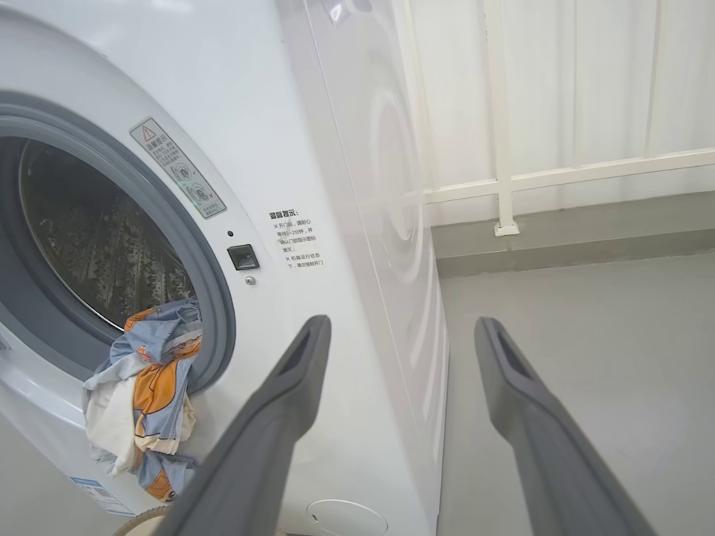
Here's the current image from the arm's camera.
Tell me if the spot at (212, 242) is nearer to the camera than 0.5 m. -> yes
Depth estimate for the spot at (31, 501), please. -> 0.764 m
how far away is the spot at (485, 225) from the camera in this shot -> 1.125 m
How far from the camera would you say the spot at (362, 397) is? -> 0.339 m
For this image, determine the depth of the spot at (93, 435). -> 0.412 m
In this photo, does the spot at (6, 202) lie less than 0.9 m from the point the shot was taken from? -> yes
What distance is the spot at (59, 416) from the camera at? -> 0.495 m
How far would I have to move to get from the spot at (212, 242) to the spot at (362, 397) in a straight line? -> 0.192 m
